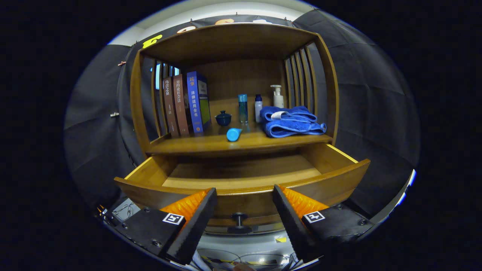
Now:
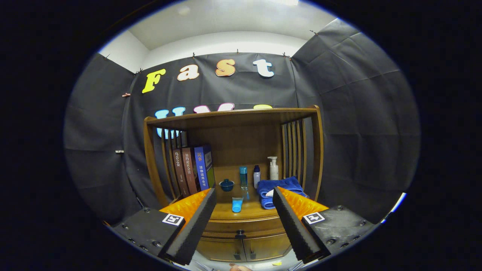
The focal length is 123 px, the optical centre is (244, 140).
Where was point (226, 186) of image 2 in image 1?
[222, 119]
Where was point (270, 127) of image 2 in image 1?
[272, 61]
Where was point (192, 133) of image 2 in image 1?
[188, 68]
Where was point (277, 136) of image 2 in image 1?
[281, 70]
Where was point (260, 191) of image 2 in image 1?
[263, 114]
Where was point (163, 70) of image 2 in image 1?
[160, 36]
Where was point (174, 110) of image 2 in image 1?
hidden
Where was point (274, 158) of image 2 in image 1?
[278, 86]
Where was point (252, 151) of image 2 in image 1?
[254, 83]
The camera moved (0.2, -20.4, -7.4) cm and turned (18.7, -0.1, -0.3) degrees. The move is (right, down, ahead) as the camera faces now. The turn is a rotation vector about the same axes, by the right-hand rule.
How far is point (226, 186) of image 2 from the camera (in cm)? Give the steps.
Match in image 1: (222, 119)
Lens distortion: too large to triangulate
Depth ≈ 56.9 cm
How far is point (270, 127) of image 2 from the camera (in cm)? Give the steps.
Match in image 1: (272, 61)
Lens distortion: too large to triangulate
Depth ≈ 72.8 cm
